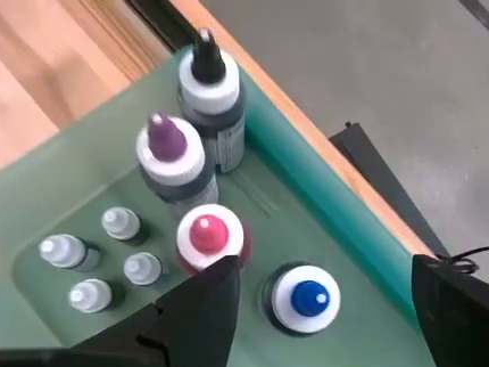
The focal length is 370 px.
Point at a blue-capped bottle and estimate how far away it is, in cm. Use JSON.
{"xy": [306, 299], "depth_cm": 14.3}
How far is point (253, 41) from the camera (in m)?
1.168
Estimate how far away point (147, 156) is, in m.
0.154
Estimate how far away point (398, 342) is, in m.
0.249
